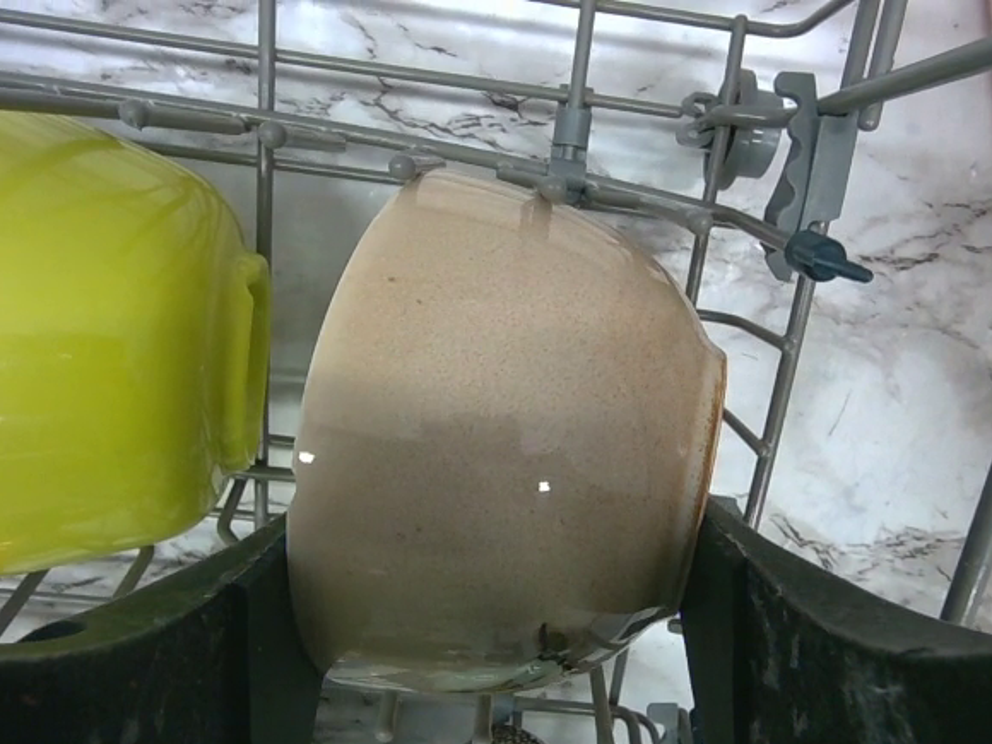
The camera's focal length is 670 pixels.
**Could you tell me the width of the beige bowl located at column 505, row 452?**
69mm.

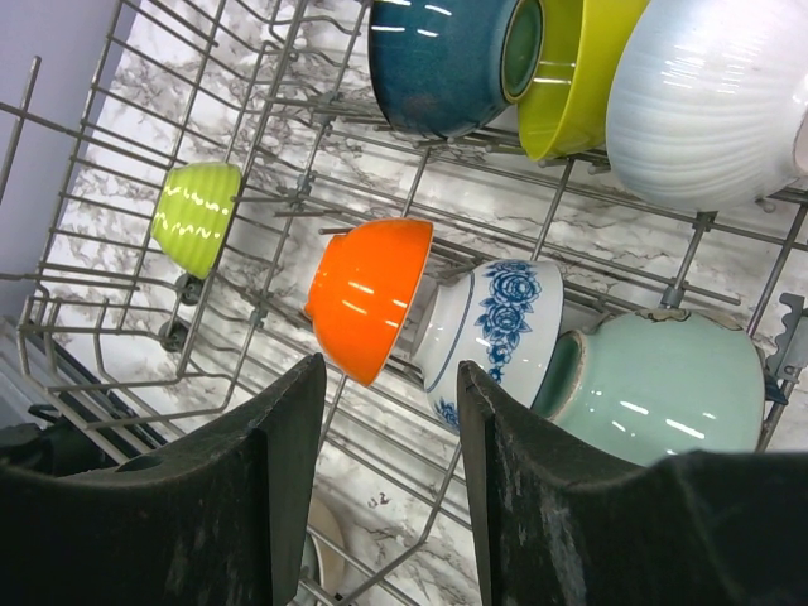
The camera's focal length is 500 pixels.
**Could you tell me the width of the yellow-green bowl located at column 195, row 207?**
58mm.

